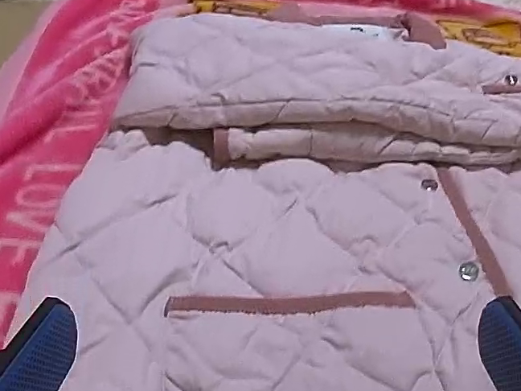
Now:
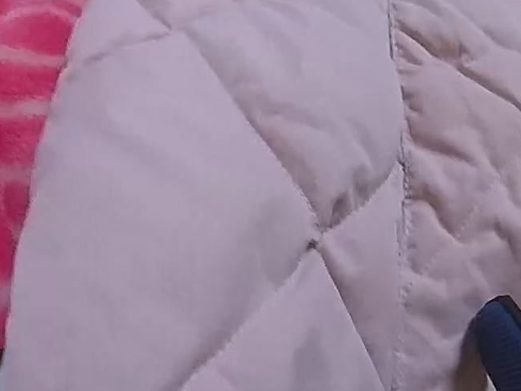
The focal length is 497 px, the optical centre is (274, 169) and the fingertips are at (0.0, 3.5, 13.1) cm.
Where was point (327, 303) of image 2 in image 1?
out of view
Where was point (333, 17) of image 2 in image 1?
[119, 385]
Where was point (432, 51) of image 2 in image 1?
[184, 390]
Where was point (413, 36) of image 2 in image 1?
[173, 382]
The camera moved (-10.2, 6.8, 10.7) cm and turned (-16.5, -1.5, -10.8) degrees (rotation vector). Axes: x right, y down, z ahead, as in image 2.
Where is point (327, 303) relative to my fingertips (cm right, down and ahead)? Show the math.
Match in image 1: out of view, so can't triangulate
Depth ≈ 9.8 cm
Right of the camera = (x - centre x) · depth / focal length = (327 - 274) · 9.8 / 497 = 1.0 cm
Down from the camera = (y - centre y) · depth / focal length = (303 - 169) · 9.8 / 497 = 2.6 cm
From the fingertips = (right, down, depth) - fingertips = (1.0, 2.6, 9.8) - (0.0, 3.5, 13.1) = (1.0, -0.9, -3.3) cm
Between the fingers? maybe
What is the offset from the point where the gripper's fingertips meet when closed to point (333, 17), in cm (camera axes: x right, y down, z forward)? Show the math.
Match in image 1: (119, 385)
Lens distortion: too large to triangulate
Depth ≈ 13.9 cm
Right of the camera ≈ 1.7 cm
Down from the camera ≈ -4.4 cm
From the fingertips = (right, down, depth) - fingertips = (1.7, -4.4, 13.9) - (0.0, 3.5, 13.1) = (1.7, -7.9, 0.8) cm
Between the fingers? no
